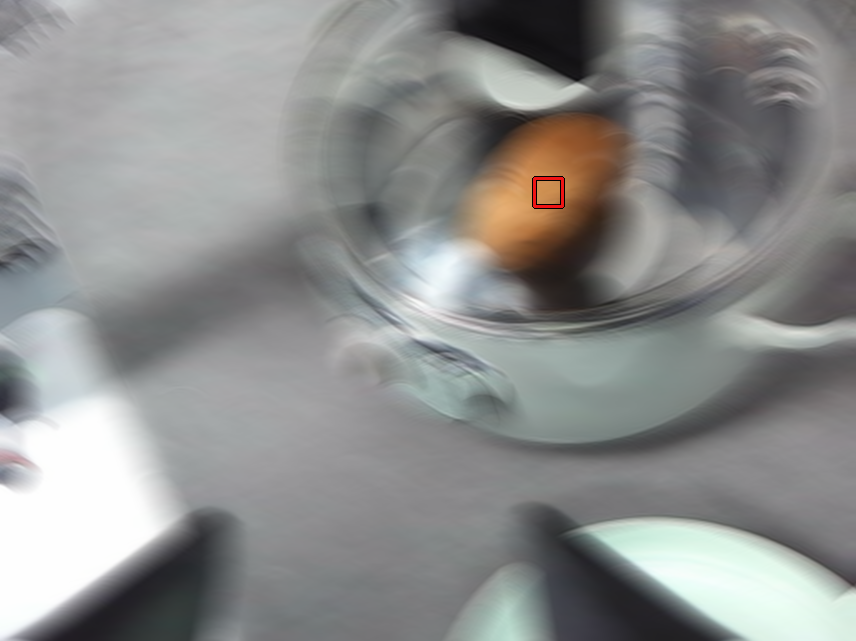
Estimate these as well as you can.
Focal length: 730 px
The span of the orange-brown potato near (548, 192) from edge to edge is 5.9 cm.
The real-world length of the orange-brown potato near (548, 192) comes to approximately 8.8 cm.
